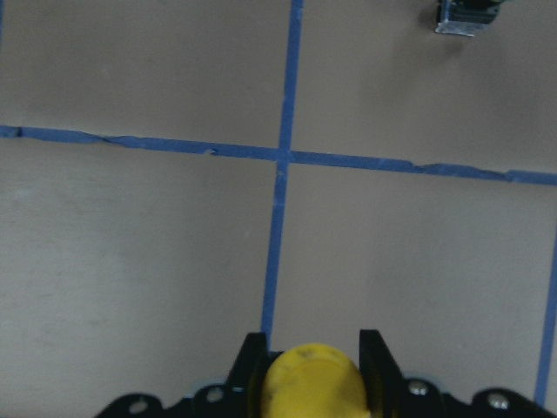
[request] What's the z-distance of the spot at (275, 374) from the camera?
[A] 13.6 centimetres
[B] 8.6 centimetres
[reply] [A]
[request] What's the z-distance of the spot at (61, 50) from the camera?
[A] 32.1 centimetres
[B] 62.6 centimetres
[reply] [A]
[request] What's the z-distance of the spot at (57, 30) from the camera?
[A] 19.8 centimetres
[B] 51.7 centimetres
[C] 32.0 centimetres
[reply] [C]
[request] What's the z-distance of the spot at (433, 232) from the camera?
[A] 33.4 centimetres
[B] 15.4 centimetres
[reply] [A]
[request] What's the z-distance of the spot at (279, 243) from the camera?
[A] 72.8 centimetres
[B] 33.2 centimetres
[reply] [B]
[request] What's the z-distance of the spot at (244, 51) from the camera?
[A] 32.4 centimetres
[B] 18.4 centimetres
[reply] [A]
